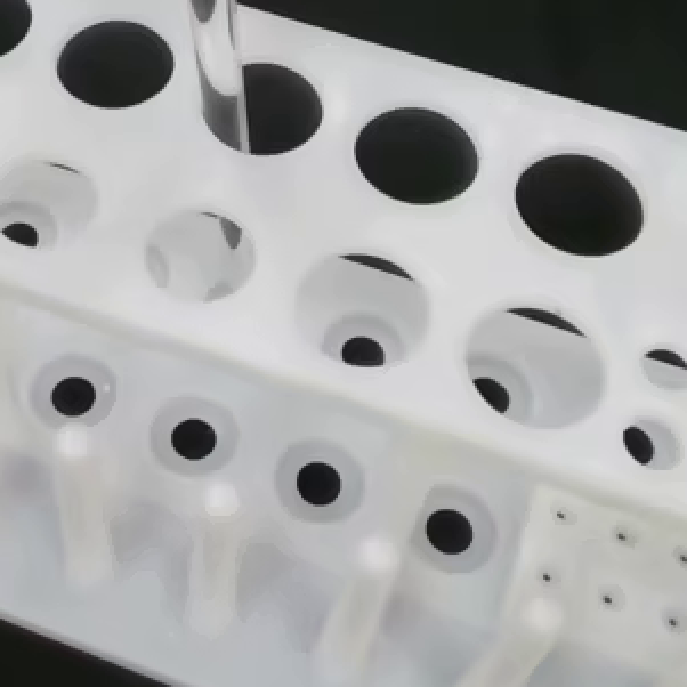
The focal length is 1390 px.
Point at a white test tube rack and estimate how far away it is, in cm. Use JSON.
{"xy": [389, 384], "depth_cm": 21.9}
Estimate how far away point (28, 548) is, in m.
0.290
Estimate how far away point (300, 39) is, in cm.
25.6
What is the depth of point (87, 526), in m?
0.262
